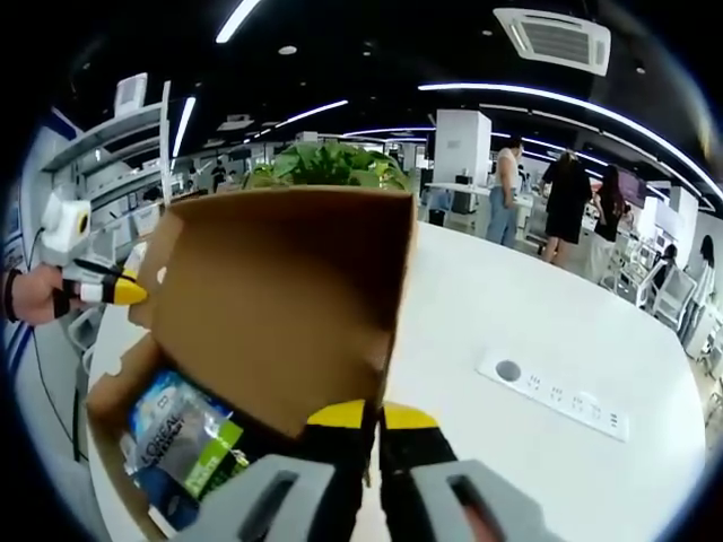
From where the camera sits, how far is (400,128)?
16.426 feet

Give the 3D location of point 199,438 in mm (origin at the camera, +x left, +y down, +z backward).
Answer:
(136, 117, -123)

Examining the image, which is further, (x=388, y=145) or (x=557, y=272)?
(x=388, y=145)

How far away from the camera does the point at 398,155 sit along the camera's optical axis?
5418 millimetres

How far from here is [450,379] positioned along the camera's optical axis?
0.925 ft

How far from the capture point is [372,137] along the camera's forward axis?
541.6 cm

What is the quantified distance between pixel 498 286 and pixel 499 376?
286 mm

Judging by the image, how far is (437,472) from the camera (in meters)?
0.05

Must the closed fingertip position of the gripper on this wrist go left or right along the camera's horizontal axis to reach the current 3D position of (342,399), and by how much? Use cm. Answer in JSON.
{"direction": "left", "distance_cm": 2.9}

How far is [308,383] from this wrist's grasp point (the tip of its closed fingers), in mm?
54

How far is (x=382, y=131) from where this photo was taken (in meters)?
5.23

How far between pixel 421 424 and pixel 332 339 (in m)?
0.08

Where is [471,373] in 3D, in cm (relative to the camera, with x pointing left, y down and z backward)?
(-13.7, 11.3, -29.0)

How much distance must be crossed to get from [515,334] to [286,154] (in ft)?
1.74

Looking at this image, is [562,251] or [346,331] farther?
[562,251]

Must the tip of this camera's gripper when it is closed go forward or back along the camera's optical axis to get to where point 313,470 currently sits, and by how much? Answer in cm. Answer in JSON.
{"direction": "back", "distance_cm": 7.5}

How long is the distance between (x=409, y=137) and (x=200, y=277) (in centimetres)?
647.7

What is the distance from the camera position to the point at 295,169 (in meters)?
0.37

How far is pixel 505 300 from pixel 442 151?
537.3 centimetres

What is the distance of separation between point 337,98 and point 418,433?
5703 millimetres

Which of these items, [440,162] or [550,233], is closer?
[550,233]

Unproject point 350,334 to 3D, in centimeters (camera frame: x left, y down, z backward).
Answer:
(1.3, 2.8, -14.8)

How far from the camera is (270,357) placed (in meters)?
0.15

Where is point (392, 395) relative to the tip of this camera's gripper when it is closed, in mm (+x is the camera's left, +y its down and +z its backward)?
(-14, 71, -136)

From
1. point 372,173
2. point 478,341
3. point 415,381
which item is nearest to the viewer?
point 415,381

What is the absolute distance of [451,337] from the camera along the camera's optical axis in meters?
0.36

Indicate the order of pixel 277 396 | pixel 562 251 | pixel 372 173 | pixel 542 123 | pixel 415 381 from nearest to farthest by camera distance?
pixel 277 396 → pixel 415 381 → pixel 372 173 → pixel 562 251 → pixel 542 123
